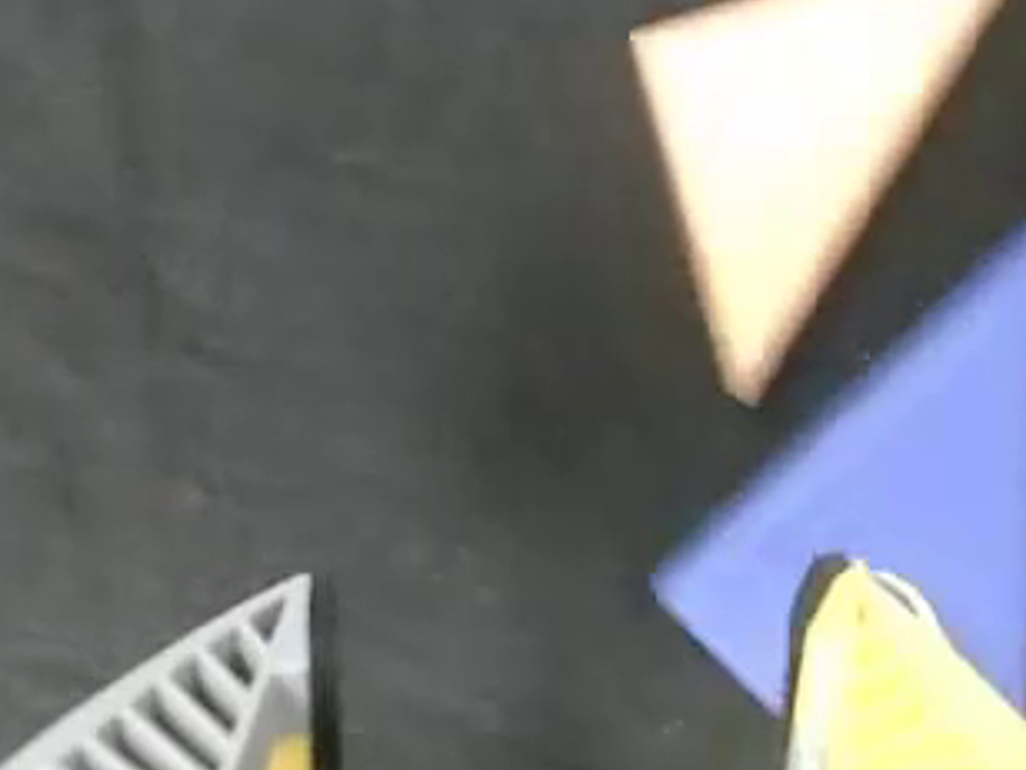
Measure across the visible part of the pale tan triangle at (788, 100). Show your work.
True size ~ 2.5 cm
Endpoints: (659, 21), (897, 168)
Size in the image = sqrt((897 - 659)**2 + (168 - 21)**2) = 280 px
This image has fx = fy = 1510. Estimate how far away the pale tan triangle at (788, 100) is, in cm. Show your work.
Depth = focal length * true size / size in the image = 1510 * 2.5 / 280 = 13.5 cm
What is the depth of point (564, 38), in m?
0.14
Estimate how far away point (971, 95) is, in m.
0.14
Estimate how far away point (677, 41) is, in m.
0.14
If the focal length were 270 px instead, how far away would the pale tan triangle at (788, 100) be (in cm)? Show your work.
Depth = focal length * true size / size in the image = 270 * 2.5 / 280 = 2.4 cm
